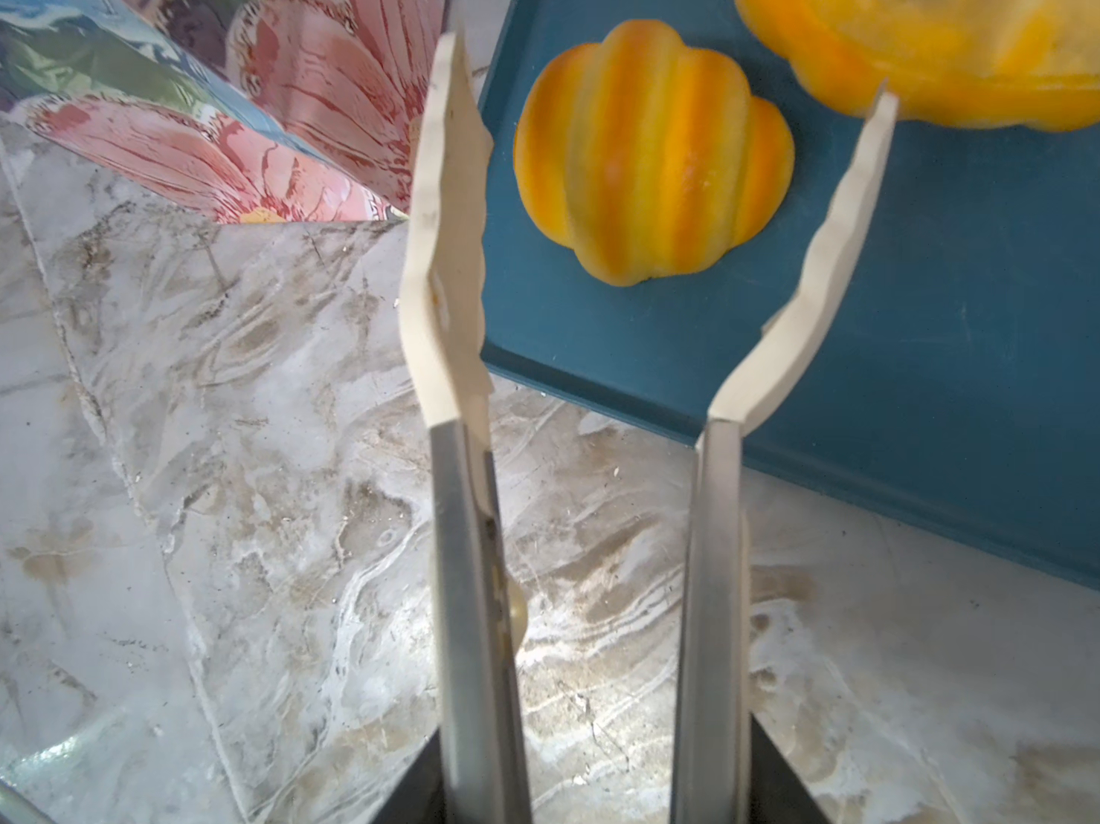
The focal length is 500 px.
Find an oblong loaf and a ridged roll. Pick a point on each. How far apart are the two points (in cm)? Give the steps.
Oblong loaf: pixel (962, 54), depth ≈ 12.9 cm
Ridged roll: pixel (653, 154), depth ≈ 13.7 cm
Difference across the image ≈ 8.1 cm
Depth difference = 13.7 - 12.9 = 0.8 cm
Total distance = √(difference across the image² + depth difference²) = √(8.1² + 0.8²) = 8.1 cm
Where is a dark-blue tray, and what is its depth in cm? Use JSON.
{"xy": [1016, 348], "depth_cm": 15.1}
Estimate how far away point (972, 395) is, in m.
0.15
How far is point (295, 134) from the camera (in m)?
0.16
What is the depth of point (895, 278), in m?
0.16
